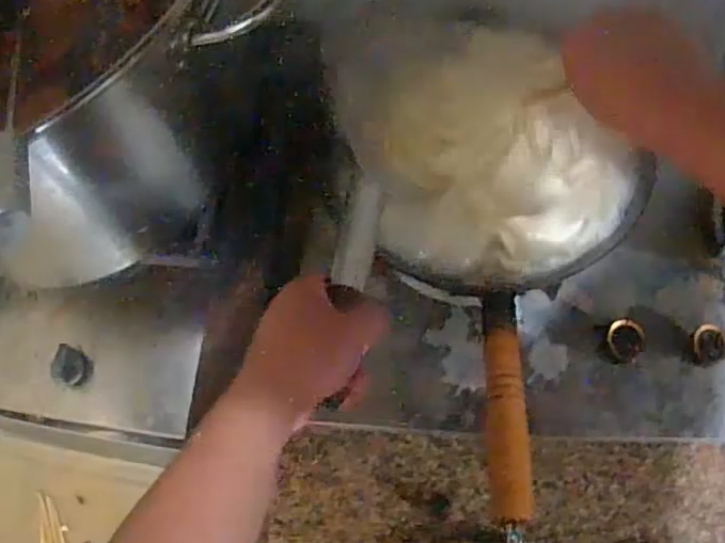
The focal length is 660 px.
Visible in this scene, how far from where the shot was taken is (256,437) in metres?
0.37

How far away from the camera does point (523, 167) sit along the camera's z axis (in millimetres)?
574

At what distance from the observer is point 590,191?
55.4 cm

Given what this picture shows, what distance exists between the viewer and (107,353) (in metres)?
0.70

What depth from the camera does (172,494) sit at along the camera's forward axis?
1.111ft

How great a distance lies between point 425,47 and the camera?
2.091ft

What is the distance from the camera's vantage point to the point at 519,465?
0.43m

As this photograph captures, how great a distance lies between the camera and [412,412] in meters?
0.67
